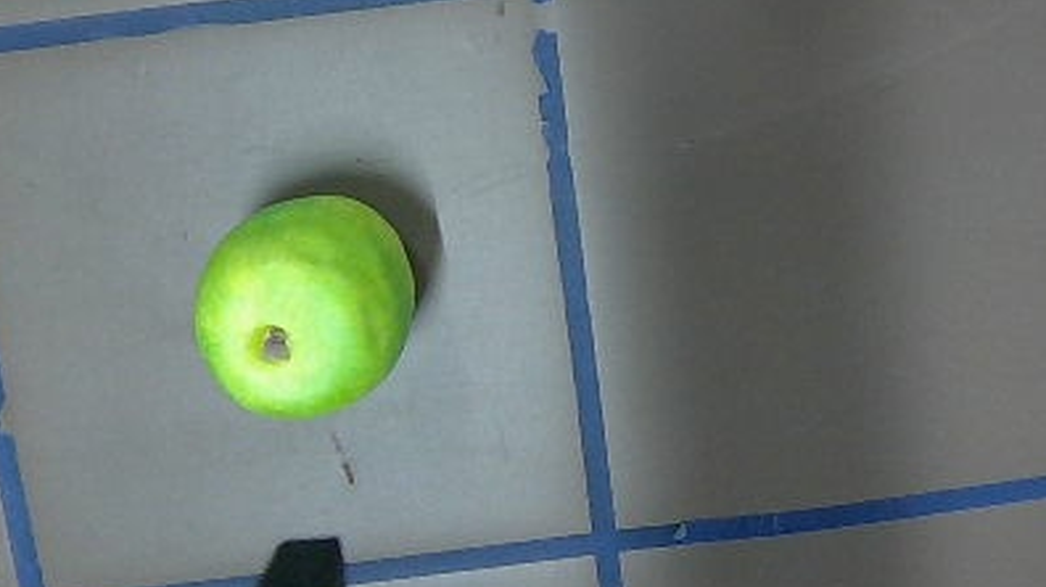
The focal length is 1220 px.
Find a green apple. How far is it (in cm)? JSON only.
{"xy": [307, 292], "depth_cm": 43.0}
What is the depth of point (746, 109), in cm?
48.4
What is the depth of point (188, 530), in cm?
50.6
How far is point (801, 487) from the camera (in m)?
0.511
